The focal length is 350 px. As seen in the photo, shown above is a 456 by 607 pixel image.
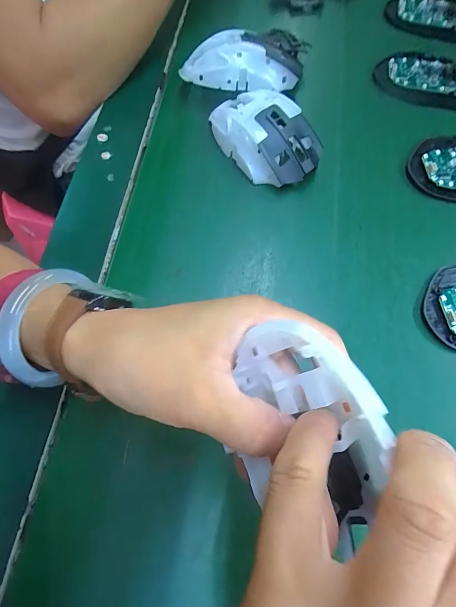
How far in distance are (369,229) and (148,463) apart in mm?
255

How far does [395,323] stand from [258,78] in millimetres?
250

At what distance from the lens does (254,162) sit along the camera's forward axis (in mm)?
308

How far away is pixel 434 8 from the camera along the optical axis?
0.402 m

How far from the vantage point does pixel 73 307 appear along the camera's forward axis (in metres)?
0.167

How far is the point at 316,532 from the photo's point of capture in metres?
0.107

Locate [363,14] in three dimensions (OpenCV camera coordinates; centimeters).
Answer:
(15.7, -33.6, 40.9)

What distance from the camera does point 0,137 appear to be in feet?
1.592

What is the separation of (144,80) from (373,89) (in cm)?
23.7

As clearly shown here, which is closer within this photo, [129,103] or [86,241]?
[86,241]

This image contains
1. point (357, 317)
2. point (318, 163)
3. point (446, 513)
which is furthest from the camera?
point (318, 163)

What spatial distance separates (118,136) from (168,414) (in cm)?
29.8

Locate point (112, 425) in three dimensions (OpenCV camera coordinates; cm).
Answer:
(-8.1, 8.6, 24.8)

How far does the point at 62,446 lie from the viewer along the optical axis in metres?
0.243

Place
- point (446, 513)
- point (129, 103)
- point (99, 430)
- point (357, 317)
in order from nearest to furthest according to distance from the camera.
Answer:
point (446, 513), point (99, 430), point (357, 317), point (129, 103)

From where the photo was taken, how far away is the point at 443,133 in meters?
0.339

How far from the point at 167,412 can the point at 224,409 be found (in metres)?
0.023

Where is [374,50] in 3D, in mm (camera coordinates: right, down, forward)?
(162, -281, 391)

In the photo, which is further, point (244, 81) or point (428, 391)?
point (244, 81)

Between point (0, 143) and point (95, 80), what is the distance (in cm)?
26.8

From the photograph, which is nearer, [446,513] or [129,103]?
[446,513]

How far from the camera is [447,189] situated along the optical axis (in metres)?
0.311

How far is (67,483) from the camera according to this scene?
23.8cm
